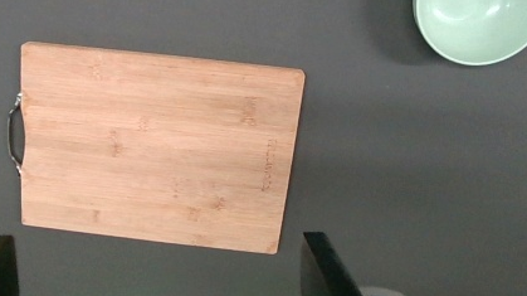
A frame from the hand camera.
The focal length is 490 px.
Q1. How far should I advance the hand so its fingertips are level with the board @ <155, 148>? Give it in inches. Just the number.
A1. 16.5

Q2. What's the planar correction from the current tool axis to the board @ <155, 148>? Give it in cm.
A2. left by 3.4, down by 5.5

